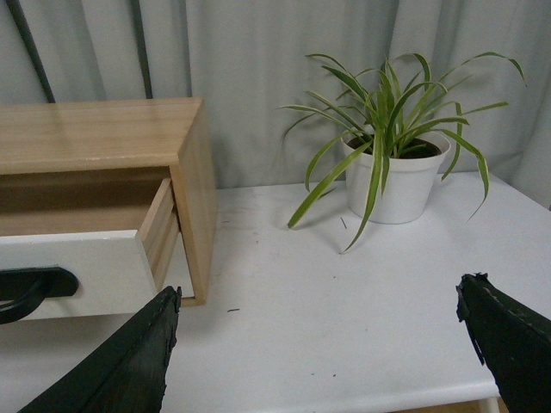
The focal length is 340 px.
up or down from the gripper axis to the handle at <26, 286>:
down
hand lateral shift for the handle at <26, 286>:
left 0.197 m
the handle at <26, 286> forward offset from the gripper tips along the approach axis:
0.117 m
